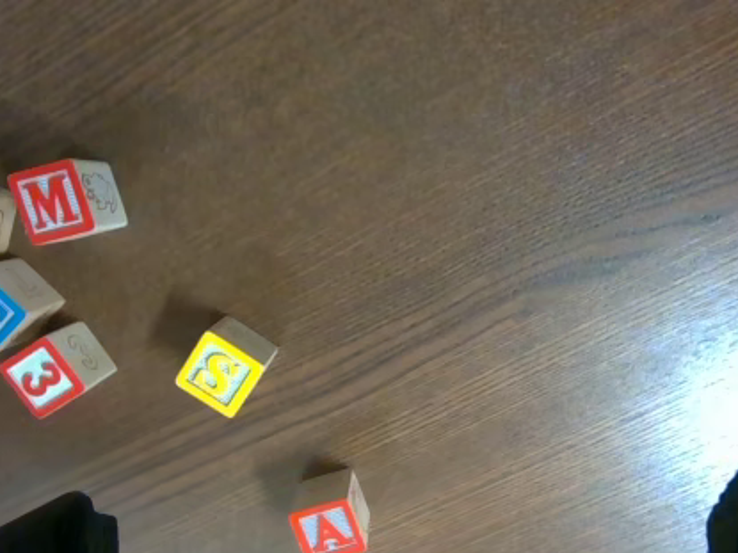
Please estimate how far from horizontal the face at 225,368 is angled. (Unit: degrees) about 1°
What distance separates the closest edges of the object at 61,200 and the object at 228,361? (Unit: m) about 0.061 m
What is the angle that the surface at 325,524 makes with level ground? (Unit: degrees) about 1°
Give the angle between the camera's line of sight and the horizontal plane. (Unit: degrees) about 80°
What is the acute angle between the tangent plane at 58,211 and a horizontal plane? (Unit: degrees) about 1°
